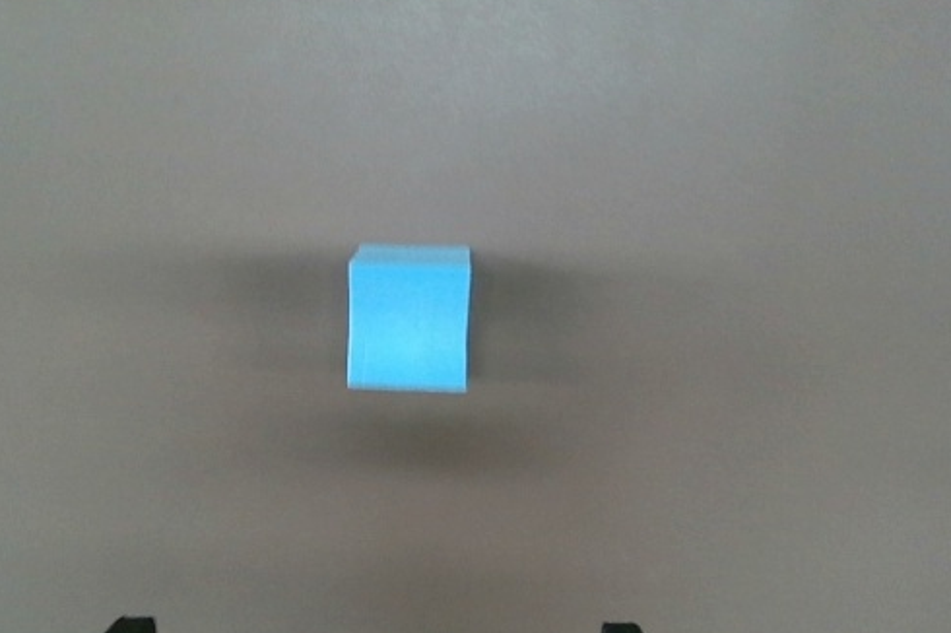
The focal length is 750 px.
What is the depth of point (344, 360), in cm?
42.3
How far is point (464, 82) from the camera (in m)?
0.378
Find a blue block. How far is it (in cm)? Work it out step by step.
Pixel: (408, 319)
Opposite edges: (348, 316), (468, 320)
Apparent size = √((468 − 348)² + (320 − 316)²) = 120 px
Actual size ≈ 5.6 cm
Distance from the camera = focal length × actual size ÷ apparent size = 750 × 5.6 ÷ 120 = 35.0 cm
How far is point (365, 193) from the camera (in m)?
0.396
